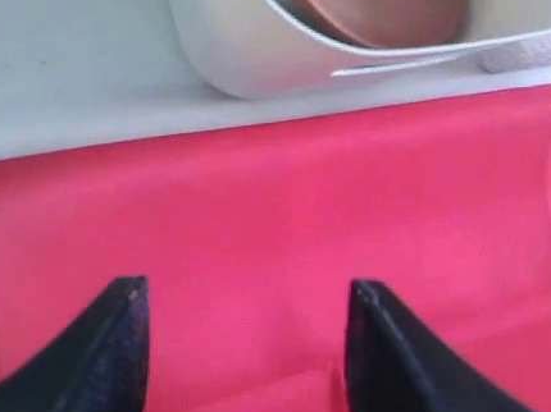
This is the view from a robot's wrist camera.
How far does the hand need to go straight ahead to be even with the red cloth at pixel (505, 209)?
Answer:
Roughly 26.3 centimeters.
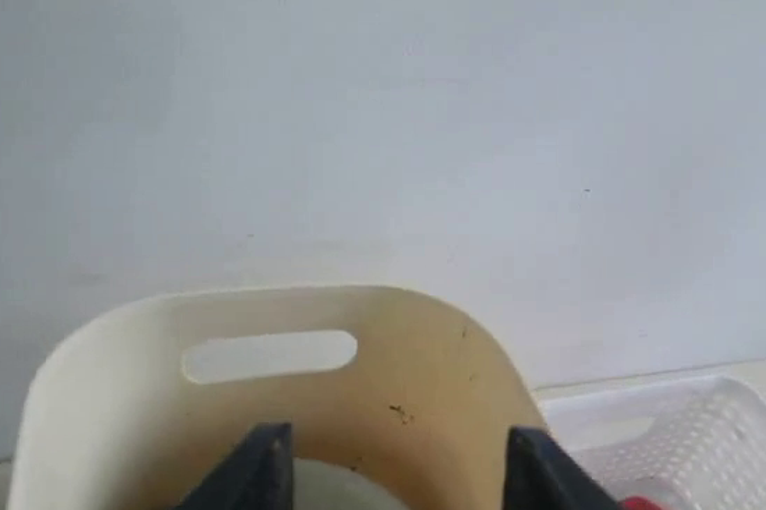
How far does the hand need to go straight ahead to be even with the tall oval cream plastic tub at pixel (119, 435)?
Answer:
Roughly 14.5 centimeters.
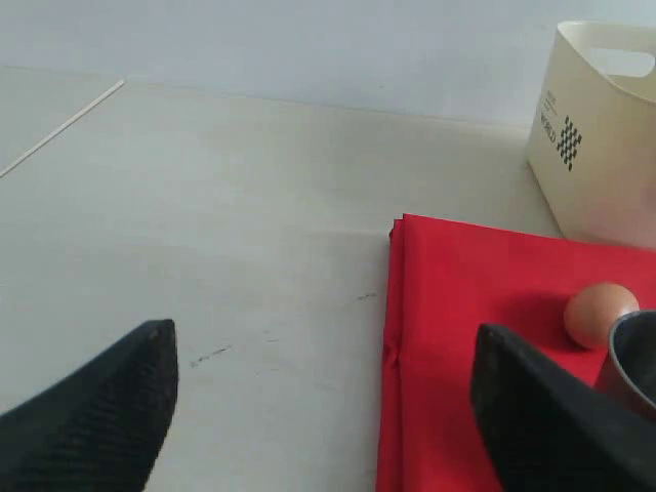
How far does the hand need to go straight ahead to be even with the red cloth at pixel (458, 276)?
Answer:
Roughly 22.5 centimeters.
